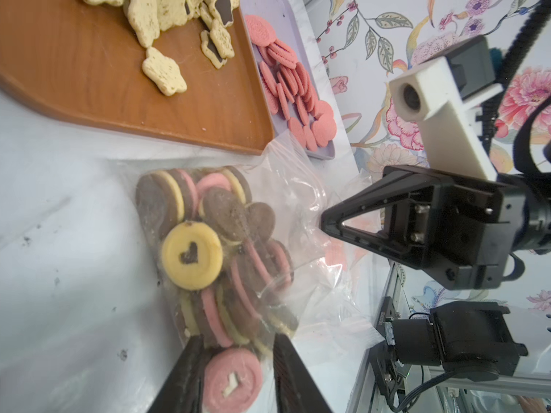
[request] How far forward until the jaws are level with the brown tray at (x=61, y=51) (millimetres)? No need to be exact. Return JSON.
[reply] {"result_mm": 77}
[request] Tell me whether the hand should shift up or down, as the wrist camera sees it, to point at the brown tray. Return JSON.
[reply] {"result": "up"}
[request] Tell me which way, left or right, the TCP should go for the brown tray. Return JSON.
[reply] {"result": "left"}
